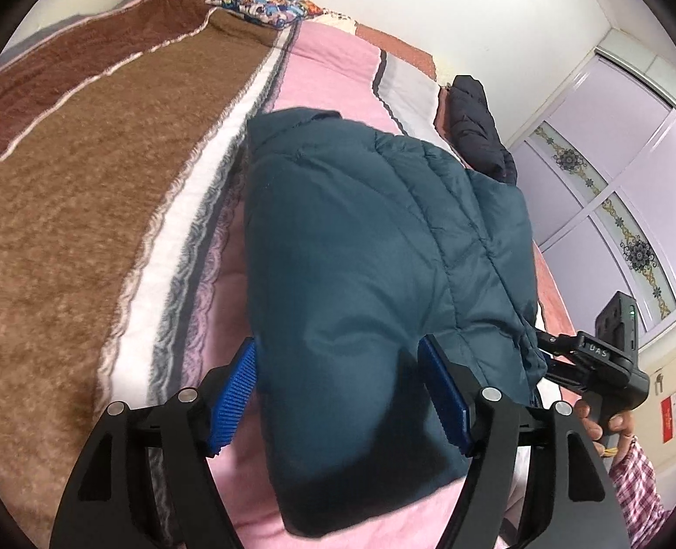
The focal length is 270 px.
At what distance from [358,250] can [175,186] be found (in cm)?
19.3

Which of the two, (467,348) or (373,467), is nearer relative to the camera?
(373,467)

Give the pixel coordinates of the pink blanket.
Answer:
(324, 67)

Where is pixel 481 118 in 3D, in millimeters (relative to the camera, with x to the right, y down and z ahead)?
(627, -683, 920)

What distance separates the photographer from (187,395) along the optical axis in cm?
6.9

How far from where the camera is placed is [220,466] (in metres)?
0.13

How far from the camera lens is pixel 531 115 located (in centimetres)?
133.9

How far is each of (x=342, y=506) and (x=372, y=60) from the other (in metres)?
1.22

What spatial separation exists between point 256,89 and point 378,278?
44.4 centimetres

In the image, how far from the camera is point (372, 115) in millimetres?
585

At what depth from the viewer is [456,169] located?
7.55 inches

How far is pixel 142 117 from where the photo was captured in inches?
8.76

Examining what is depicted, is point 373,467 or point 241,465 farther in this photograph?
point 241,465

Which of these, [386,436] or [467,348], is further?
[467,348]

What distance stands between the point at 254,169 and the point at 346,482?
0.20 metres

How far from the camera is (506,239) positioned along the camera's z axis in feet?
0.56

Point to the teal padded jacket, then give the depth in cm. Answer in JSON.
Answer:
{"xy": [364, 259], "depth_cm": 13.0}

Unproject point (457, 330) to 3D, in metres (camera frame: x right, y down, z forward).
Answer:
(0.064, 0.030, 0.133)

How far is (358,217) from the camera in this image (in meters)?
0.14
